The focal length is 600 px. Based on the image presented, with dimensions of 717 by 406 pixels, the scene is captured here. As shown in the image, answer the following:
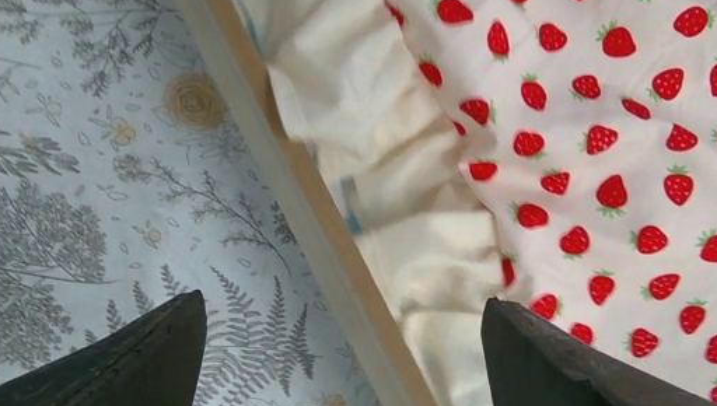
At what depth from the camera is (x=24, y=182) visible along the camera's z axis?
1.111 ft

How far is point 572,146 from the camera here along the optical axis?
0.29m

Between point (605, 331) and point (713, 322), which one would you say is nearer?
point (605, 331)

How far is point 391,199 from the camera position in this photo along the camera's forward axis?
26.3 centimetres

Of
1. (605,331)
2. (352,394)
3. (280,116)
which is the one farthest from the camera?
(352,394)

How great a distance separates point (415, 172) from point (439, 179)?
0.039 ft

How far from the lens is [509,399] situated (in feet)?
0.41

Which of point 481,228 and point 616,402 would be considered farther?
point 481,228

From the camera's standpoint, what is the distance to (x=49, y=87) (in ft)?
1.17

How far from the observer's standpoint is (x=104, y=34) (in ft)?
1.24

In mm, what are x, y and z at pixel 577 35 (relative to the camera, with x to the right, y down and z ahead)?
(108, -82, 303)

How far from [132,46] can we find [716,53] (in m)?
0.34

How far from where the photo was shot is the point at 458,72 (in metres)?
0.27

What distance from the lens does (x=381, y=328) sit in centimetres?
25.7

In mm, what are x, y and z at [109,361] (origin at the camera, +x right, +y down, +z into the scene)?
(-41, 26, 96)

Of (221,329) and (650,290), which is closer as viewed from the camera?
(650,290)

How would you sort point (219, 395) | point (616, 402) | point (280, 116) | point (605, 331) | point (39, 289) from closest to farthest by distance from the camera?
point (616, 402)
point (280, 116)
point (605, 331)
point (39, 289)
point (219, 395)

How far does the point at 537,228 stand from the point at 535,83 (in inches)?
2.71

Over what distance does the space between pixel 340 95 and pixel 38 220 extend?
199 mm

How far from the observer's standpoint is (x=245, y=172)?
40.3 centimetres

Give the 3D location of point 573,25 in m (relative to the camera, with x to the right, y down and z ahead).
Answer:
(0.106, -0.087, 0.303)

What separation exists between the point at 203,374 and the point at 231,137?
0.15 m

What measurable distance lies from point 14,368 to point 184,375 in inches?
9.54
